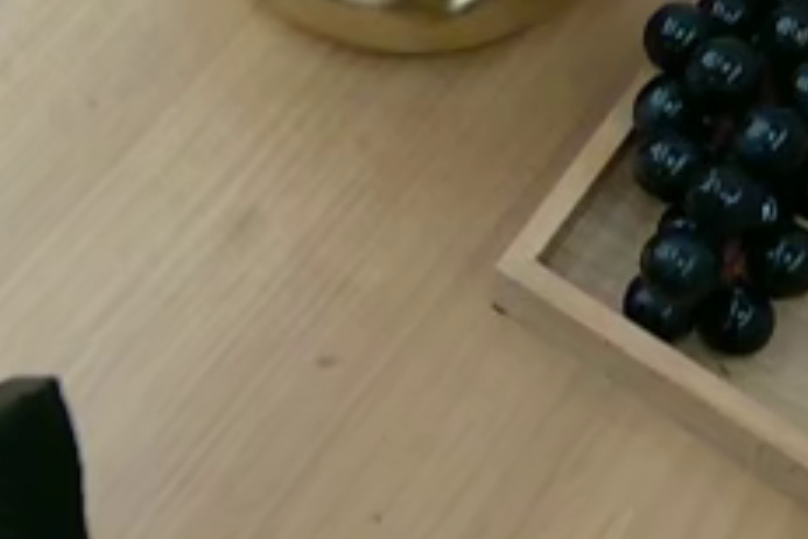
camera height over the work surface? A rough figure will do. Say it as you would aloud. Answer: Three hundred sixty-four millimetres.
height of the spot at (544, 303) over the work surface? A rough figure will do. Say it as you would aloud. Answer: Twenty millimetres.
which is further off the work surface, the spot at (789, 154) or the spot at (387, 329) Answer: The spot at (789, 154).
